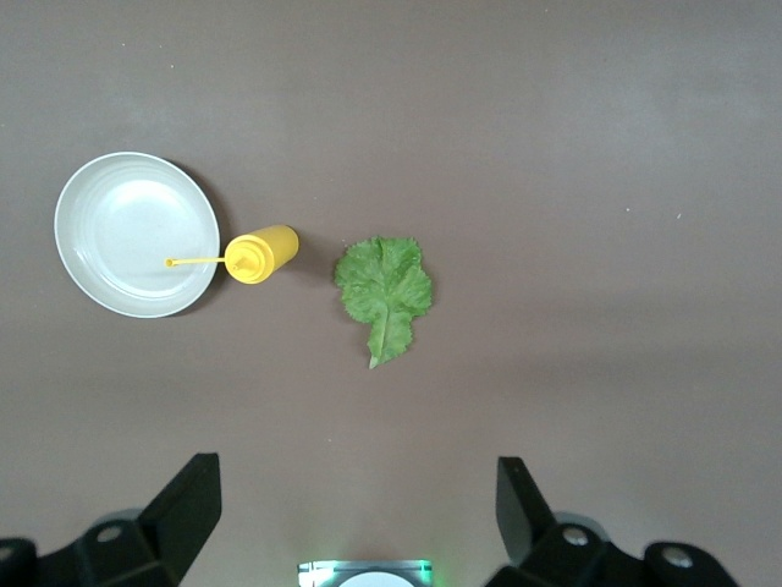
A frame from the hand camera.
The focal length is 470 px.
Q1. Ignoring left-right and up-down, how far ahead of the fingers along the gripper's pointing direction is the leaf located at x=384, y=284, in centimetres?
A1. 42.4

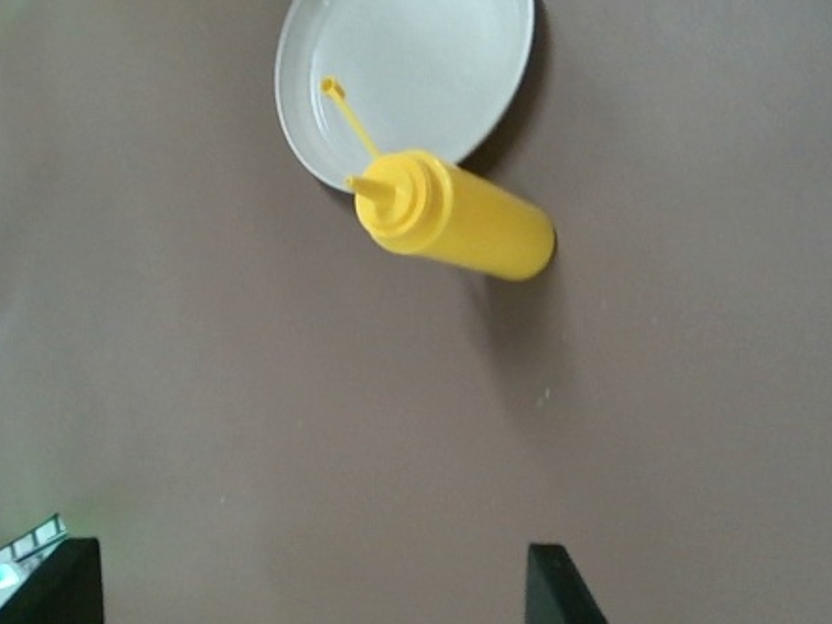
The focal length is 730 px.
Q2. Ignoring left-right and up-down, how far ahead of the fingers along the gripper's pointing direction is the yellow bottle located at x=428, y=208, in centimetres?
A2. 16.1

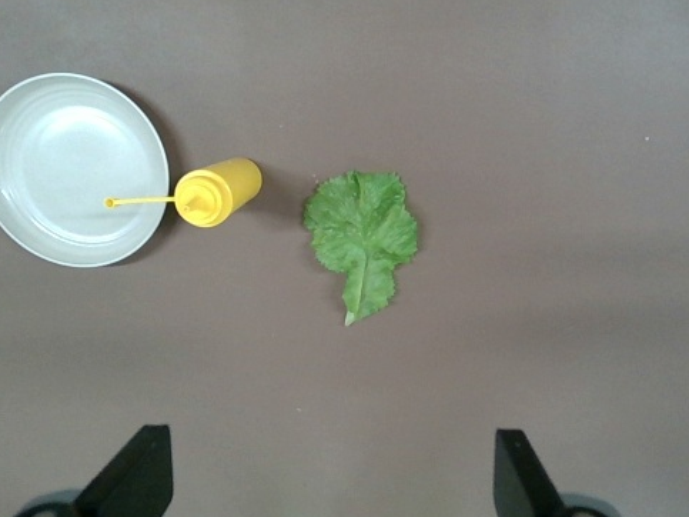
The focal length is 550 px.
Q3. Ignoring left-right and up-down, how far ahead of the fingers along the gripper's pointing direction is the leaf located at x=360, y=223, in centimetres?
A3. 42.4

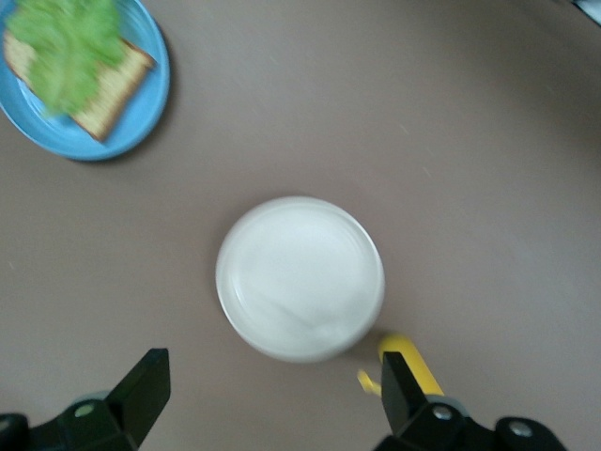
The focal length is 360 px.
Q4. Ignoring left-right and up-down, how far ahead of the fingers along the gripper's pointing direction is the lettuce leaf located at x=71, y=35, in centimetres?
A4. 24.2

